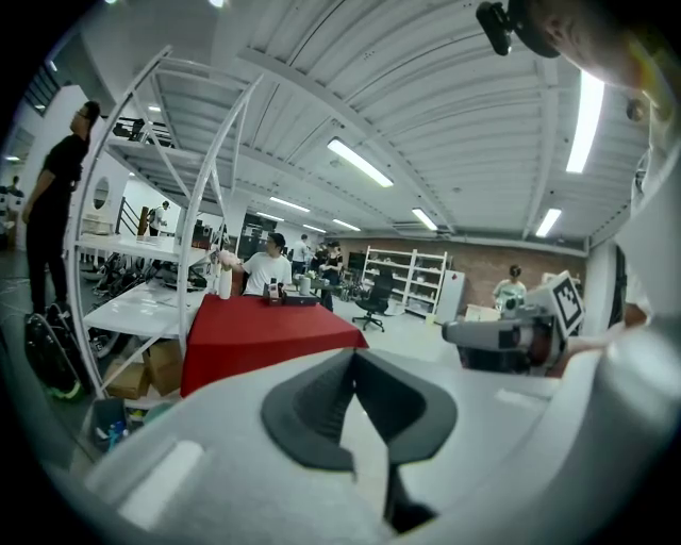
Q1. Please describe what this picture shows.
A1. The picture shows a wide-angle view of an indoor workshop with several people, metal shelving, a table covered in red cloth, and a dark gripper in the foreground.

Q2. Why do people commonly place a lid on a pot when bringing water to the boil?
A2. A lid retains heat, so the water boils more quickly.

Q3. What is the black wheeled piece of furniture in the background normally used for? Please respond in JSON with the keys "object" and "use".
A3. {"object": "office chair", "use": "sitting at a desk or workstation"}

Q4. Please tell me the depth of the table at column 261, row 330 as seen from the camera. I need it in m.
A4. 0.64 m

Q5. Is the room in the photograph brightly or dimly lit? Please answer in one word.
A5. Brightly

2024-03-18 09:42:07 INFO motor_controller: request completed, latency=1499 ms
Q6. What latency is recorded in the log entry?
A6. The recorded latency is 1499 ms.

